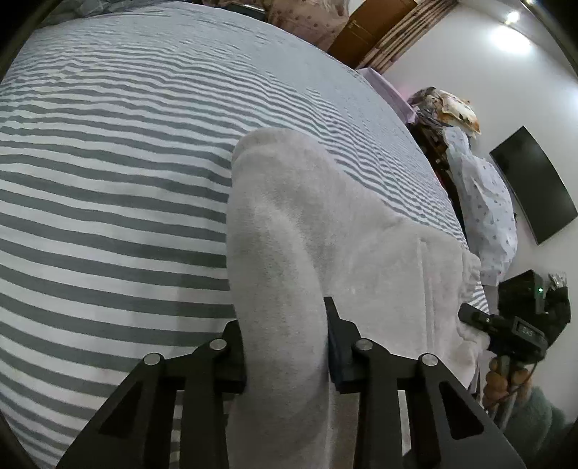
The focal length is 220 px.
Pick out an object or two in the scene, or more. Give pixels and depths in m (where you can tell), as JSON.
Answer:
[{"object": "light grey fleece pants", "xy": [325, 231]}, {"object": "wall-mounted black screen", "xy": [535, 188]}, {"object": "patterned cloth", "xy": [484, 206]}, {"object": "grey-and-white striped bedsheet", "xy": [108, 162], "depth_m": 0.104}]

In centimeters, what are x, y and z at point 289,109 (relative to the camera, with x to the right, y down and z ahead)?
(0.0, -17.8, 25.7)

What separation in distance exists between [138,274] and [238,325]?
60mm

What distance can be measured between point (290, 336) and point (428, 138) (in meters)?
2.168

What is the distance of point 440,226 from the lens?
0.419 m

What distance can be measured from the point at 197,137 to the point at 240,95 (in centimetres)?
10.8

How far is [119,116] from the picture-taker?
11.9cm

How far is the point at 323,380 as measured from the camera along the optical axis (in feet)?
0.246

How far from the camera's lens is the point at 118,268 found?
90 millimetres

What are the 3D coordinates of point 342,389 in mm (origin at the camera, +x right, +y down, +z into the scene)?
(19, 52, 65)

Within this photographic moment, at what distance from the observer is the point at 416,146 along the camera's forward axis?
0.749 metres

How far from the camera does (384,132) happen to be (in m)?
0.498

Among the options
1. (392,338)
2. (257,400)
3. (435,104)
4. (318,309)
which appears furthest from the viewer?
(435,104)

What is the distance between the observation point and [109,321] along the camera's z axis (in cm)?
7.6

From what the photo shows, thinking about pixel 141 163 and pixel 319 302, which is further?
pixel 141 163

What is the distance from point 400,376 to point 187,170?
0.167 meters

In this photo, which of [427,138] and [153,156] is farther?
[427,138]

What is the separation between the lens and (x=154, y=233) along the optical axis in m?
0.109
